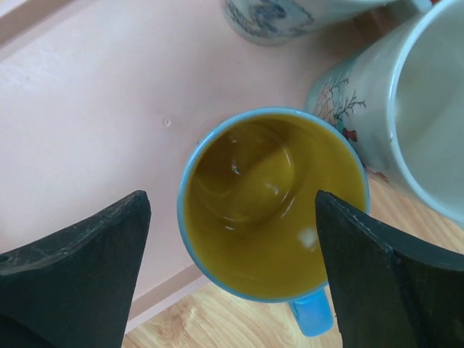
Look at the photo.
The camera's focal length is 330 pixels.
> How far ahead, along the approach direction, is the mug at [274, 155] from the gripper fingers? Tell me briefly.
78 millimeters.
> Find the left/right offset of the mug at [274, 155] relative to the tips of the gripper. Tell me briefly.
Approximately 35 millimeters to the right.
